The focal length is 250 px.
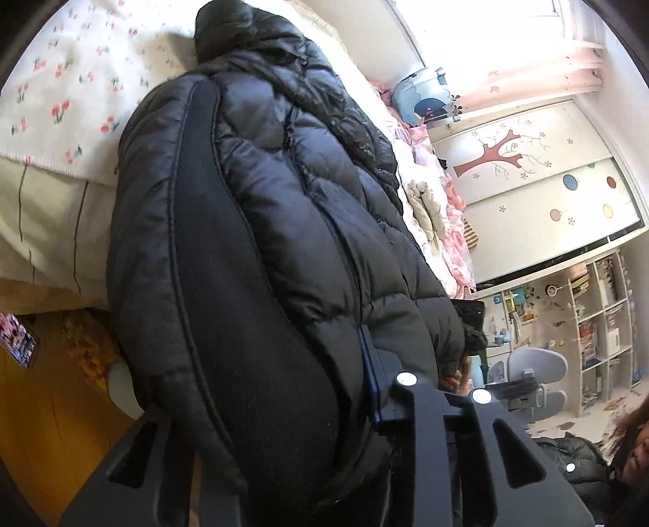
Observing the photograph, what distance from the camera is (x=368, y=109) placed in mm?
909

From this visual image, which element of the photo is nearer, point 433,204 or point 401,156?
point 433,204

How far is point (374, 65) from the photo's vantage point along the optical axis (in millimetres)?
1067

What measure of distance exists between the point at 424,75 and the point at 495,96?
0.60m

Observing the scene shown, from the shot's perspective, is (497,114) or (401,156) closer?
(401,156)

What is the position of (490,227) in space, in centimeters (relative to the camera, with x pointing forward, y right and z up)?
(146.6, 116.2, 31.4)

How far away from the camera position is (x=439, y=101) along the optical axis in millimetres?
1202

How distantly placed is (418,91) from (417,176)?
0.82 m

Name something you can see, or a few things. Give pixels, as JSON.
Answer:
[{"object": "black quilted puffer coat", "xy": [284, 227]}]

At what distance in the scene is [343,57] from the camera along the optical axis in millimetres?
753

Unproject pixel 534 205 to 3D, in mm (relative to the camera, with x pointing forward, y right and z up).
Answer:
(1256, 1471, 466)

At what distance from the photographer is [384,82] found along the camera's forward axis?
1193mm

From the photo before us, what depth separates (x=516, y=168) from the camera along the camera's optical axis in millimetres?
1325

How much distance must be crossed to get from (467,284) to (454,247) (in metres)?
0.19

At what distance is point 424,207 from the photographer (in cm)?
85.2

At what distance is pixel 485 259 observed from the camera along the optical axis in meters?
1.47

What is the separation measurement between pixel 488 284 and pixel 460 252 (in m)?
0.59

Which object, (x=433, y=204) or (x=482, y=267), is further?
(x=482, y=267)
